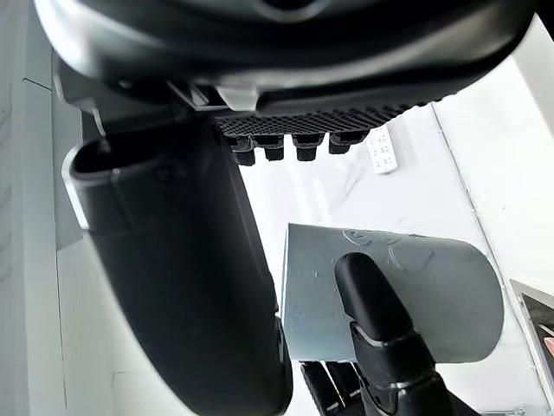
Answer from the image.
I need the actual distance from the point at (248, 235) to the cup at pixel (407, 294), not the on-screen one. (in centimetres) It's about 9.6 cm.
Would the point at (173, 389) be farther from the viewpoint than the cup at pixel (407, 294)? nope
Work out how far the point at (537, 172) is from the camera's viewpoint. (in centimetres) 32.8 cm.
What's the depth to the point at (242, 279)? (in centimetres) The depth is 6.4 cm.
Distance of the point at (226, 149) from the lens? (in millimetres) I'd estimate 64 mm.
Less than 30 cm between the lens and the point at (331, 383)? yep
